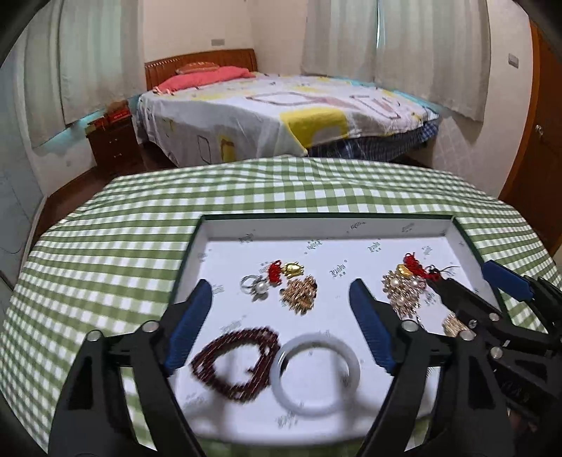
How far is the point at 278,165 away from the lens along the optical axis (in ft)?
1.308

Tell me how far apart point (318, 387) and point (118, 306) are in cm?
21.2

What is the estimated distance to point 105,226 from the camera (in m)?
0.266

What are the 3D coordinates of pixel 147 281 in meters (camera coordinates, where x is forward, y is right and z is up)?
(0.201, -0.148, -0.061)

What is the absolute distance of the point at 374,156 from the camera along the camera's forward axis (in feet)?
2.410

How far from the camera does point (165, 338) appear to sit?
0.066m

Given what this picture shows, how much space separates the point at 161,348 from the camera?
0.199ft

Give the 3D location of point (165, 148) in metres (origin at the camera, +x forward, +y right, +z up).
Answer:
(1.173, -0.733, 0.494)

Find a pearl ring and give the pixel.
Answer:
[255, 287]

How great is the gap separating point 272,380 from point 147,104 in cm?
193.4

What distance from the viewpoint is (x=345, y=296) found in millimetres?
192

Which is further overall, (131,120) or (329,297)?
(131,120)

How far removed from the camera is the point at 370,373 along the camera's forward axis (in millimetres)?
135

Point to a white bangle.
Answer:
[316,369]

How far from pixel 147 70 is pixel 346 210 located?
235.7cm

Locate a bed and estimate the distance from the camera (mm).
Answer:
(281, 116), 429 mm

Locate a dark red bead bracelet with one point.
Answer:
(239, 359)

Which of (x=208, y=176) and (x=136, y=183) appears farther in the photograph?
(x=136, y=183)

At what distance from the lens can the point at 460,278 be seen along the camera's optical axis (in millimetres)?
193

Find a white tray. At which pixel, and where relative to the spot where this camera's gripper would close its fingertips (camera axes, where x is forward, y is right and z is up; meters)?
(327, 230), offset (0.110, 0.052, 0.030)

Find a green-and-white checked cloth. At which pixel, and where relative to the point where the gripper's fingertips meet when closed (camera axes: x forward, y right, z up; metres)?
[105,246], offset (0.105, -0.253, 0.006)

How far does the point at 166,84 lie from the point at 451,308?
2.234 meters

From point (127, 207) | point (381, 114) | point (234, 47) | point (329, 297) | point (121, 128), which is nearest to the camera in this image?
point (329, 297)
